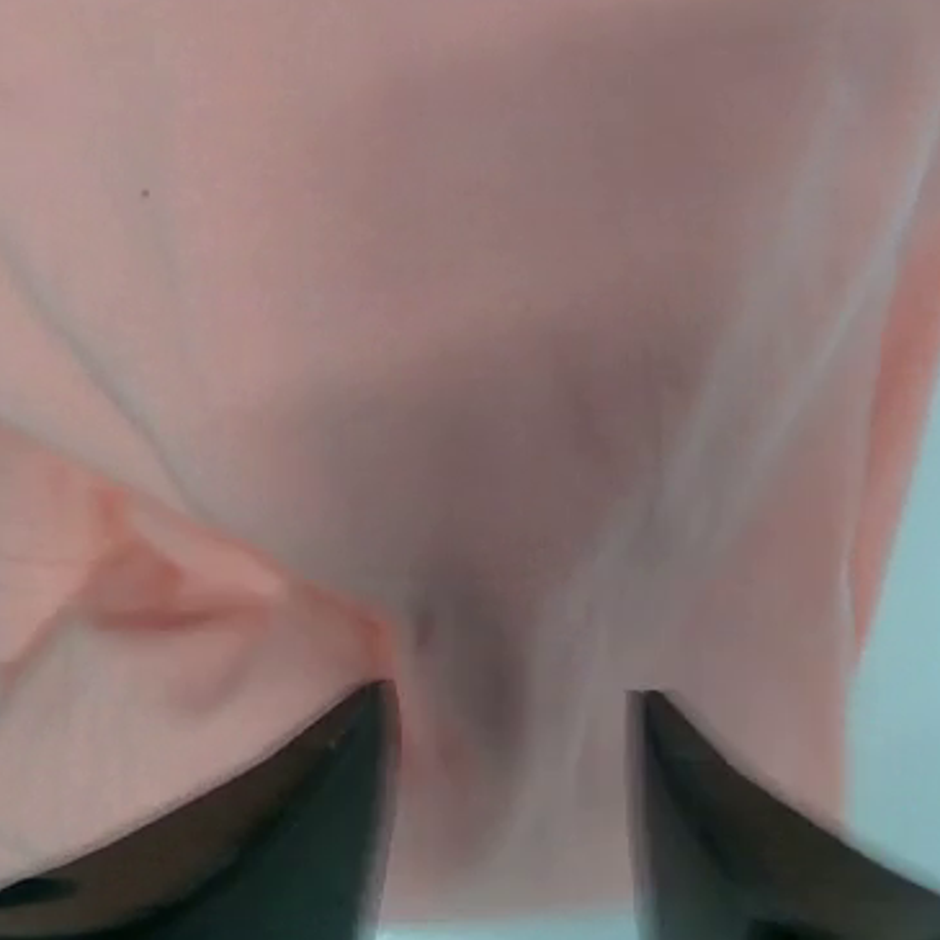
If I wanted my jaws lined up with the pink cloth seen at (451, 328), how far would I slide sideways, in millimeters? left: 14 mm
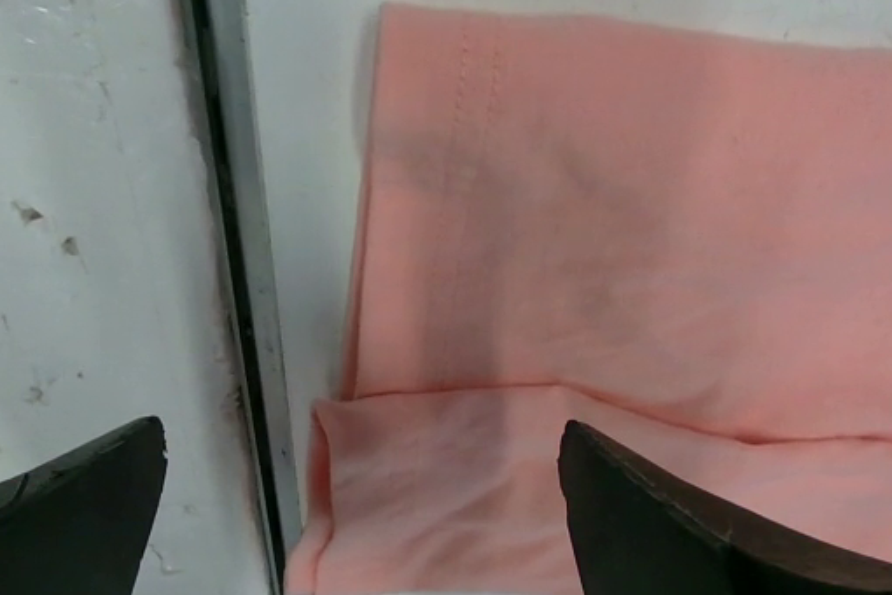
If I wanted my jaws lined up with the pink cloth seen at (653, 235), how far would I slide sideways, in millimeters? right: 73 mm
